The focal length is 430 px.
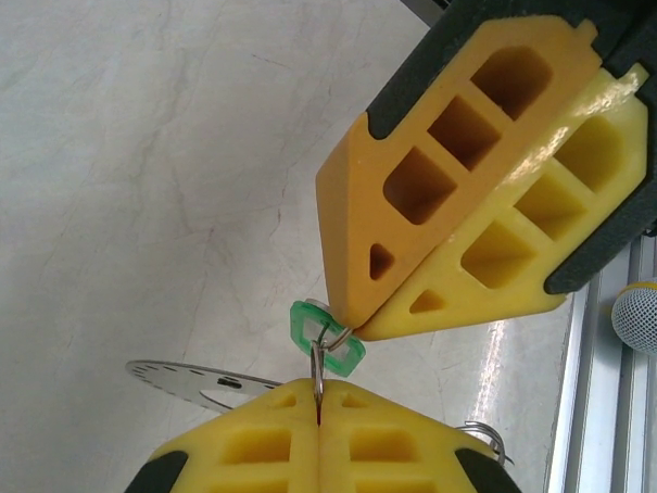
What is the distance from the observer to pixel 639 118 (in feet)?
0.237

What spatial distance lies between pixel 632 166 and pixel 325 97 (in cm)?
35.1

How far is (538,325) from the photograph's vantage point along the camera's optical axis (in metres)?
0.322

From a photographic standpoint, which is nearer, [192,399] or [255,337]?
[192,399]

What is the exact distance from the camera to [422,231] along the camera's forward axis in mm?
75

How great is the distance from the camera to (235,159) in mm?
362

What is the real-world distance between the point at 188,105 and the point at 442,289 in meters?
0.364

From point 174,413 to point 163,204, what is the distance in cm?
15.9

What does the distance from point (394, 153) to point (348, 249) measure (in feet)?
0.060

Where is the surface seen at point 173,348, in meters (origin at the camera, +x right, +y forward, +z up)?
(-0.109, 0.294, -0.071)

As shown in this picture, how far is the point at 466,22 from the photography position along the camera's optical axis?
69mm

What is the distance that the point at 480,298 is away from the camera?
0.078 meters

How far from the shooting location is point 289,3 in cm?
44.6

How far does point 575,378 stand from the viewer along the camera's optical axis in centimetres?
30.7

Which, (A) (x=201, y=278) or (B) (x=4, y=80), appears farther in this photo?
(B) (x=4, y=80)

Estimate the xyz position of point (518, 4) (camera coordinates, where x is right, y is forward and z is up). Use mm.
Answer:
(30, 68, 39)

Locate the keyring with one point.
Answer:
(318,370)

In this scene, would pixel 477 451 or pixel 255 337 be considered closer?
pixel 477 451
